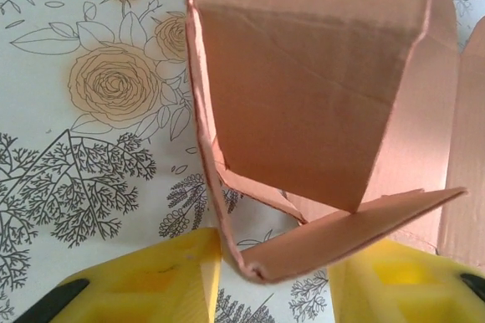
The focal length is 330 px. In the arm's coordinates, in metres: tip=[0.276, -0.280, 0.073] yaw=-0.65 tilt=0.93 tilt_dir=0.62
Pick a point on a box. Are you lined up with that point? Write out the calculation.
Box: pixel (315, 47)
Where the gripper would land if it went straight down: (274, 241)
Gap right in the picture ≈ -0.015 m, ignoring height (the point only appears right of the landing spot because of the viewpoint)
Gap up in the picture ≈ 0.024 m
Picture right, in the arm's axes = (cos(yaw), sin(yaw)) = (cos(-0.65), sin(-0.65)) = (0.796, -0.605)
Picture up, in the arm's axes = (-sin(yaw), cos(yaw)) = (0.605, 0.796)
Move = gap right · picture right + gap up · picture up = -0.015 · (0.796, -0.605) + 0.024 · (0.605, 0.796) = (0.003, 0.028) m
Target = tip + move = (0.276, -0.280) + (0.003, 0.028) = (0.279, -0.252) m
Distance to move = √(0.003² + 0.028²) = 0.028 m
Lined up (within 0.02 m)? 0.028 ≥ 0.02, so no
